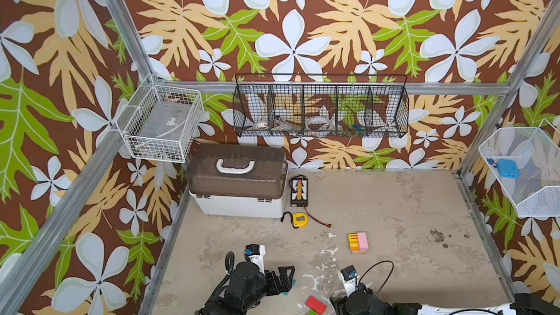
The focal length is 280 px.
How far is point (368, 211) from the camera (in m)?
1.098
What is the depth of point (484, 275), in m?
0.947
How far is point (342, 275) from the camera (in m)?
0.735
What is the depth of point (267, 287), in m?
0.756
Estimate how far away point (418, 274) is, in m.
0.938
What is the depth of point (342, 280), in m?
0.734
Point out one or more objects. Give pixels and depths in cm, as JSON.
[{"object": "red black cable", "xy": [327, 224], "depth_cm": 105.1}, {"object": "black orange battery charger", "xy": [298, 190], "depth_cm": 114.2}, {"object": "brown lid tool box", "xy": [237, 188], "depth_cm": 96.6}, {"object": "yellow tape measure", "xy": [300, 220], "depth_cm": 104.2}]
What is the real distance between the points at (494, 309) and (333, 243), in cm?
57.6
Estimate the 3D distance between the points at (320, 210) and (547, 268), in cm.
72.5
